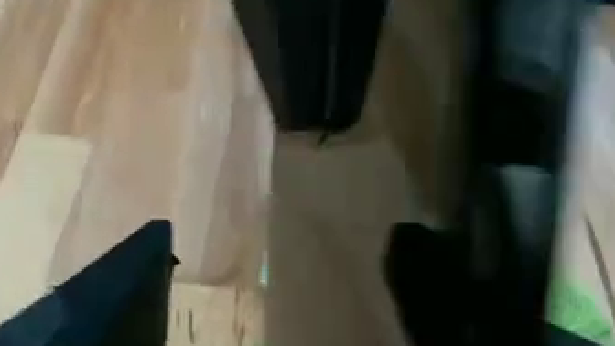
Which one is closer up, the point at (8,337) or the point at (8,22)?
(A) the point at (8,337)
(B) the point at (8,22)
(A) the point at (8,337)
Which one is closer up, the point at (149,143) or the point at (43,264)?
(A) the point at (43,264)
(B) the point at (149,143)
(A) the point at (43,264)
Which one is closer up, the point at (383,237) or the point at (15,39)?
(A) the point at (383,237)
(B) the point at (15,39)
(A) the point at (383,237)
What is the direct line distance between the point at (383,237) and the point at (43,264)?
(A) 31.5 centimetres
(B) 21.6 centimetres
(B) 21.6 centimetres
